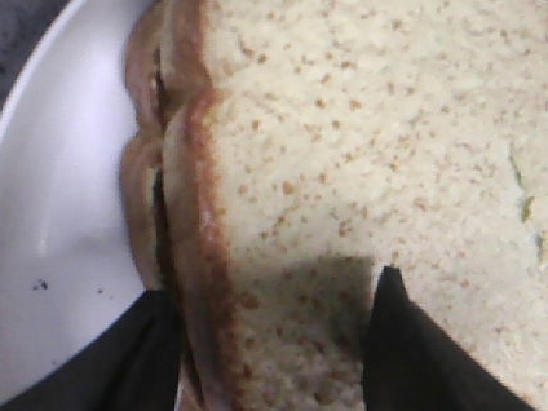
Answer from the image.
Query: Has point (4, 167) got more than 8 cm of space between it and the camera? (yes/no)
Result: yes
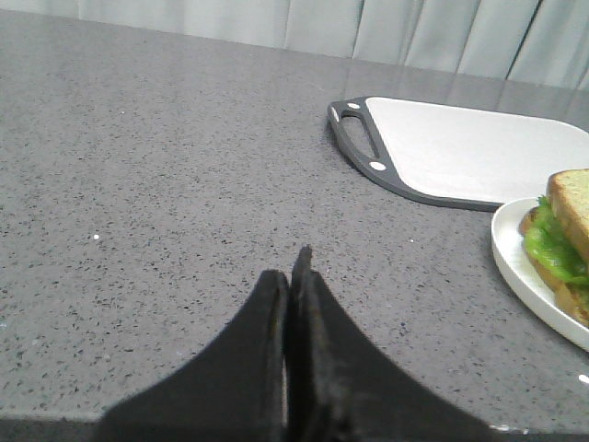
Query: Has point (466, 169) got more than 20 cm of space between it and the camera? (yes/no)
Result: yes
